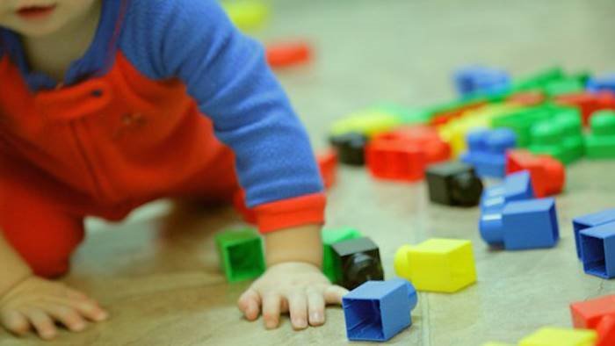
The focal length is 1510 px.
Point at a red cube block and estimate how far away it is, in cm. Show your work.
Position in the image: (539, 171)
Edge pixels: (506, 153), (563, 186)
Size in pixels = √((563 − 506)² + (186 − 153)²) = 66 px
Actual size ≈ 4.3 cm
Depth = focal length × actual size ÷ size in pixels = 1510 × 4.3 ÷ 66 = 98.4 cm
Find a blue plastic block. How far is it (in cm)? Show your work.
Position in the image: (522, 225)
Edge pixels: (481, 230), (556, 221)
Size in pixels = √((556 − 481)² + (230 − 221)²) = 76 px
Actual size ≈ 4.5 cm
Depth = focal length × actual size ÷ size in pixels = 1510 × 4.5 ÷ 76 = 89.4 cm
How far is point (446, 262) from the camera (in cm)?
85.8
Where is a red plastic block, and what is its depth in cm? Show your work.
Position in the image: (423, 141)
Edge pixels: (383, 133), (450, 154)
Size in pixels = √((450 − 383)² + (154 − 133)²) = 70 px
Actual size ≈ 5.1 cm
Depth = focal length × actual size ÷ size in pixels = 1510 × 5.1 ÷ 70 = 110.0 cm
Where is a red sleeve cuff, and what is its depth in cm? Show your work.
Position in the image: (291, 212)
Edge pixels: (256, 220), (326, 203)
Size in pixels = √((326 − 256)² + (220 − 203)²) = 72 px
Actual size ≈ 4.3 cm
Depth = focal length × actual size ÷ size in pixels = 1510 × 4.3 ÷ 72 = 90.2 cm
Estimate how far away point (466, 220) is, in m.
0.982
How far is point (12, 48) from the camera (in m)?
0.957
